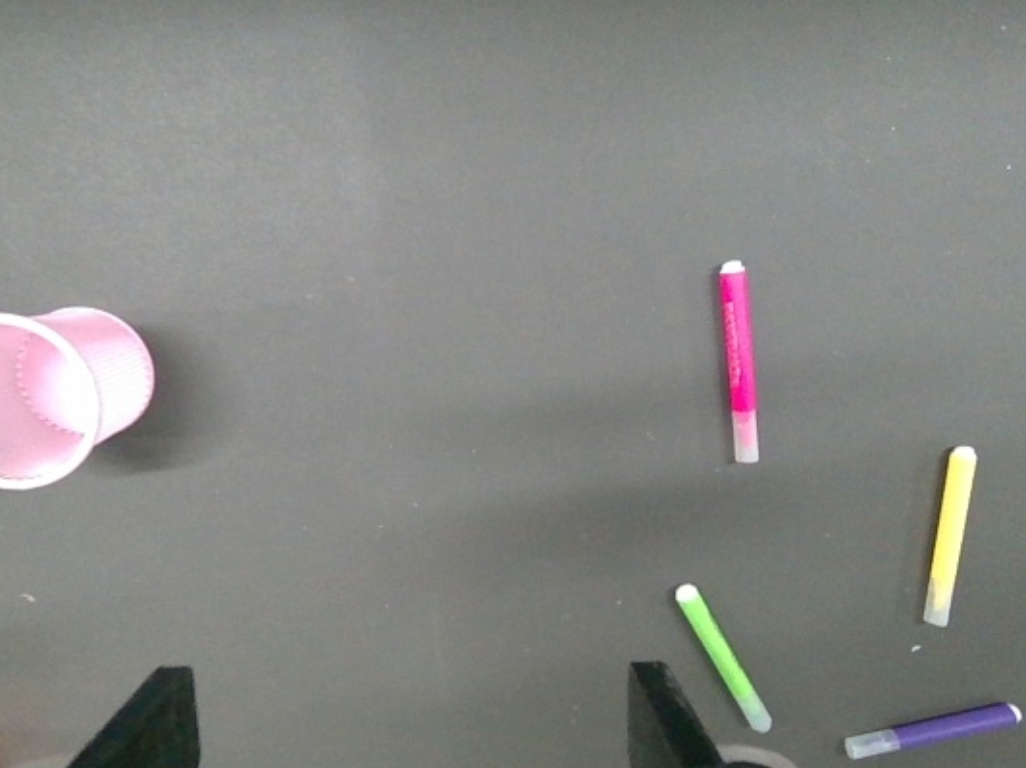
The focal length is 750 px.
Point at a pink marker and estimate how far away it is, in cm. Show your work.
Location: (736, 293)
Edge pixels: (732, 260), (748, 462)
Size in the image = sqrt((748 - 732)^2 + (462 - 260)^2) = 203 px
Physical size: about 13.5 cm
Distance from the camera = focal length * physical size / size in the image = 750 * 13.5 / 203 = 49.9 cm
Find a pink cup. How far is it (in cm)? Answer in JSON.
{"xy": [14, 395], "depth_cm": 44.3}
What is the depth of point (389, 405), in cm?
48.4
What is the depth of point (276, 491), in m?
0.49
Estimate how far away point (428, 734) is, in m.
0.54
